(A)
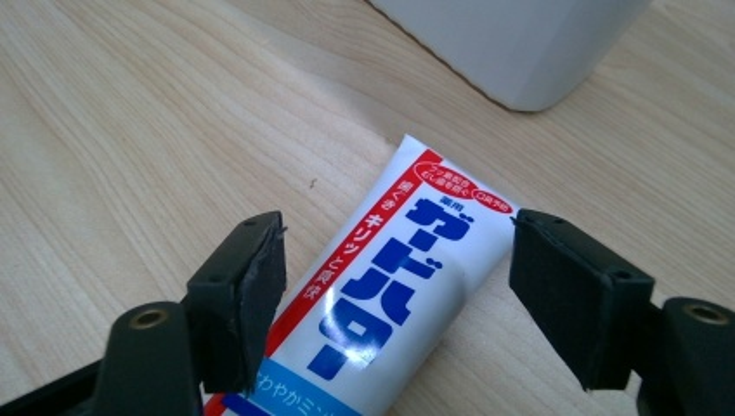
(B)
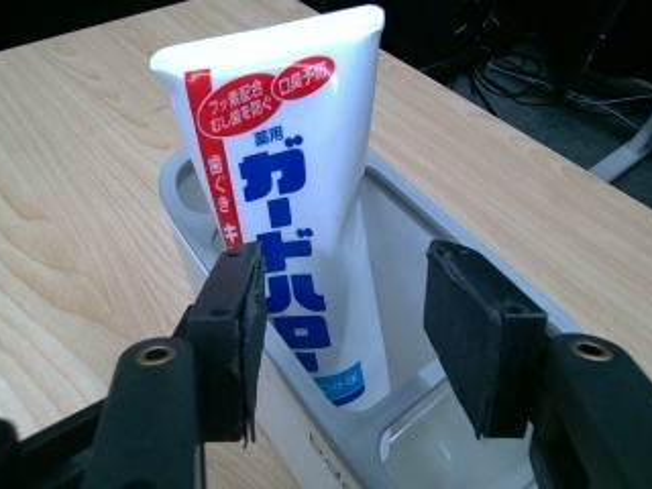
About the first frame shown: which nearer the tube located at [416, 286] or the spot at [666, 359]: the spot at [666, 359]
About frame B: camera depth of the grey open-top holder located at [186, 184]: 15 cm
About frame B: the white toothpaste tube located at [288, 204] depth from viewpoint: 11 cm
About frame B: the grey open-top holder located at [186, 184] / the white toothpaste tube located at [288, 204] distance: 5 cm
